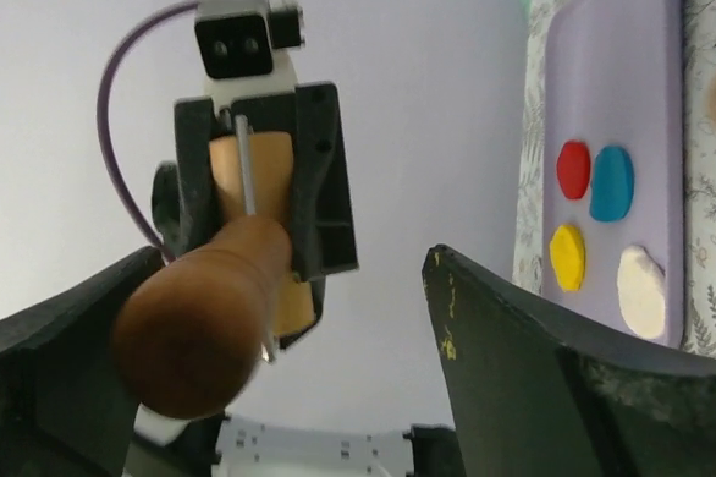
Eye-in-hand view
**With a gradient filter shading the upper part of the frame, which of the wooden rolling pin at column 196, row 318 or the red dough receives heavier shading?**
the red dough

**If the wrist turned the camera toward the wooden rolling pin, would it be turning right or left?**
left

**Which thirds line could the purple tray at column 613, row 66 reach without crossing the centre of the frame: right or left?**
right

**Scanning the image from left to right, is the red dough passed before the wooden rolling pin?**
no

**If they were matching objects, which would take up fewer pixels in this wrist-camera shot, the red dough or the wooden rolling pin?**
the red dough

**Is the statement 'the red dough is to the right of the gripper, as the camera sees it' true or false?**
true

